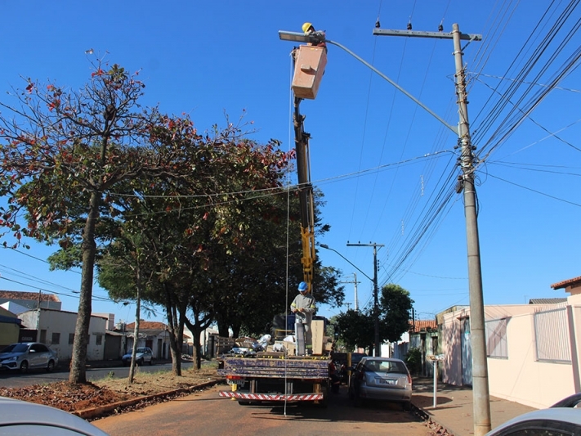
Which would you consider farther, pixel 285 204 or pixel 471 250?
pixel 285 204

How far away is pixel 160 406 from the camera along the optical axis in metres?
13.5

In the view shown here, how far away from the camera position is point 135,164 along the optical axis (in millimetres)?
14608

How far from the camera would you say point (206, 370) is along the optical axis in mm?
27281

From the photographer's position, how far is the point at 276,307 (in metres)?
29.8

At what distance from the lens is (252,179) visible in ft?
50.1

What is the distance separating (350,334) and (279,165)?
88.1 ft

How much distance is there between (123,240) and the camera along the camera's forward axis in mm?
18635

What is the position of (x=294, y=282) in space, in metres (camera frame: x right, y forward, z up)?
(0.22, 28.30, -3.45)

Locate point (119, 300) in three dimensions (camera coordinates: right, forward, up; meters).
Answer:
(-9.11, 28.30, -4.40)

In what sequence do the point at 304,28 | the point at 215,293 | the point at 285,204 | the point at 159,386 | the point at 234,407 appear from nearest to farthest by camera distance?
the point at 304,28 → the point at 234,407 → the point at 159,386 → the point at 285,204 → the point at 215,293

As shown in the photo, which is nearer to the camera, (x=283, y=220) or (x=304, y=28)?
(x=304, y=28)

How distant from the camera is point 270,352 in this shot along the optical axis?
1346 cm

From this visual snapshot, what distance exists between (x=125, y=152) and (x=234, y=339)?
22.7ft

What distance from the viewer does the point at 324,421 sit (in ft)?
40.1

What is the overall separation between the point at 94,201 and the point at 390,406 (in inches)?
429

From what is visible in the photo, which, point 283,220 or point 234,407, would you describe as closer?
point 234,407

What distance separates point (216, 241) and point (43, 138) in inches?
271

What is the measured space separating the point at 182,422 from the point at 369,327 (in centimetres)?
2965

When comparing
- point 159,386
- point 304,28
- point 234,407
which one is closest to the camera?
point 304,28

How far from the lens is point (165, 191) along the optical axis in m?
15.5

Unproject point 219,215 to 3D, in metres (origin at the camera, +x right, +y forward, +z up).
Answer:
(-1.97, 14.71, 0.07)

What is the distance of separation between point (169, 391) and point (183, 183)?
6.33 metres
